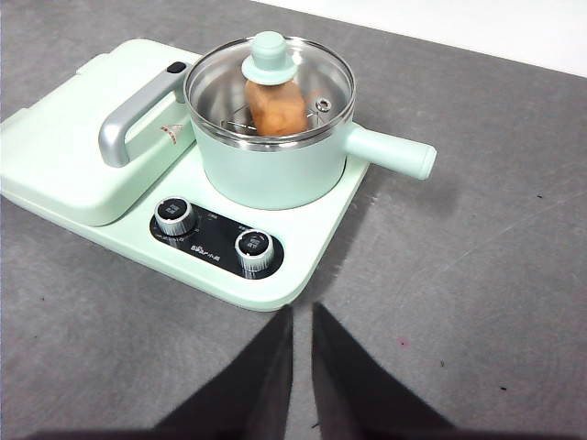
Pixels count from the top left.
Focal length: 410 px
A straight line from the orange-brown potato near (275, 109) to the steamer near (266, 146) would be 2.1 inches long.
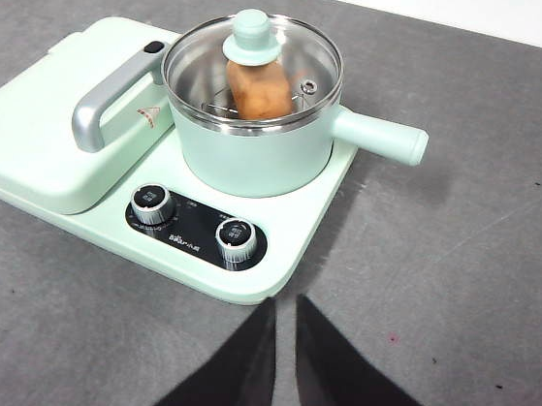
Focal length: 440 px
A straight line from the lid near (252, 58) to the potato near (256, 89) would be 1.1 inches long.
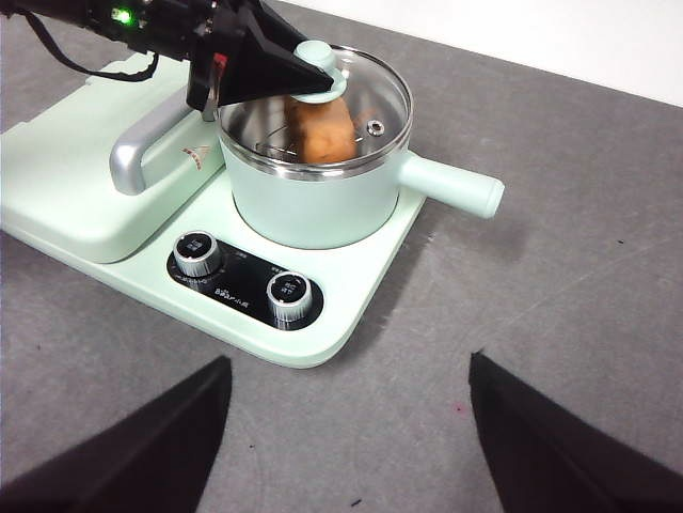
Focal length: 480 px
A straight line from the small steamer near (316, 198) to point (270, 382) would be 6.0 inches long.
